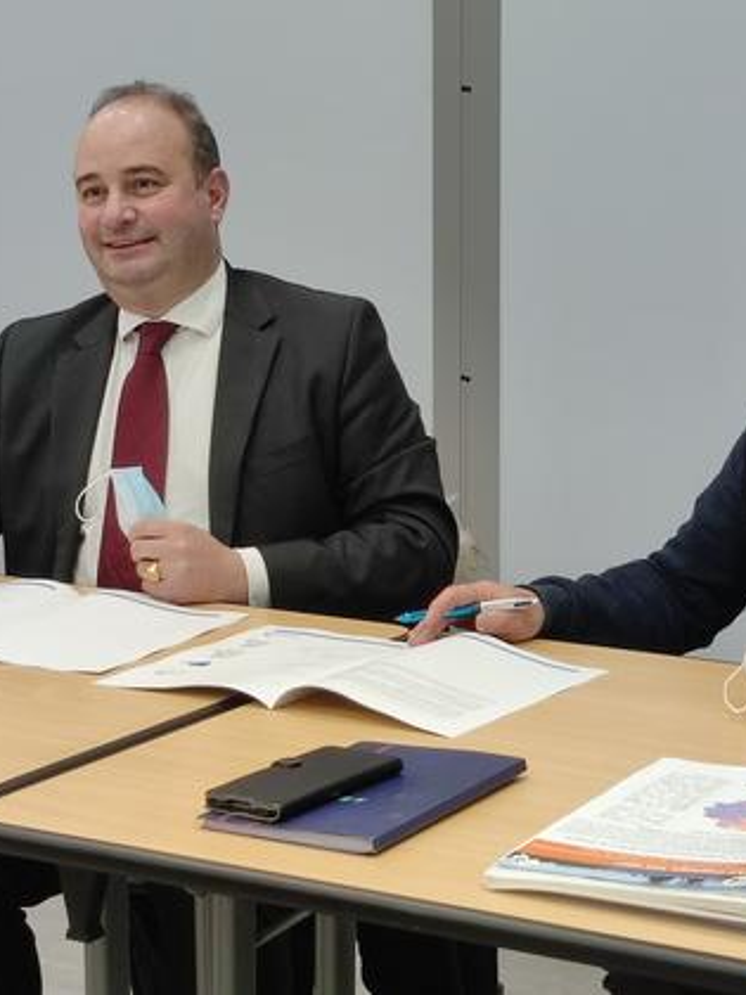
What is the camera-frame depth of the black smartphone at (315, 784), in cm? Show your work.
Edges: (219, 814), (382, 751)
Physical span across the line of sight ≈ 14.2 cm
Span in the image = √((382 − 219)² + (814 − 751)²) = 175 px
Focal length ≈ 2050 px
Depth = focal length × physical span / span in the image = 2050 × 14.2 / 175 = 166.3 cm
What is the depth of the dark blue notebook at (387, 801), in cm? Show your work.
Edges: (202, 819), (526, 764)
Physical span across the line of sight ≈ 26.2 cm
Span in the image = √((526 − 202)² + (819 − 764)²) = 329 px
Depth = focal length × physical span / span in the image = 2050 × 26.2 / 329 = 163.3 cm
